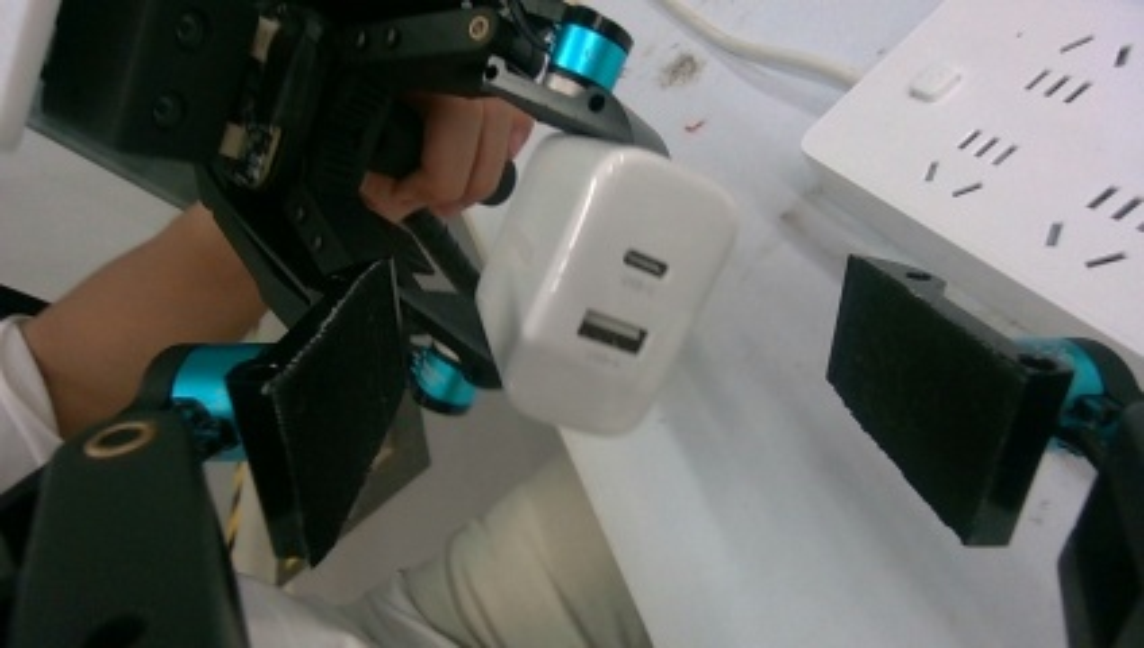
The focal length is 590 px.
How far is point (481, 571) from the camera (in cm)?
41.8
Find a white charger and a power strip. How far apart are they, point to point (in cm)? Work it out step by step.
White charger: pixel (608, 252), depth ≈ 9.4 cm
Power strip: pixel (975, 149), depth ≈ 18.5 cm
Difference in the image plane ≈ 13.0 cm
Depth difference = 18.5 − 9.4 = 9.1 cm
Straight-line distance = √(difference in the image plane² + depth difference²) = √(13.0² + 9.1²) = 15.9 cm
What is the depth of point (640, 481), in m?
0.242
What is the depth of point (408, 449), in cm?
147.9
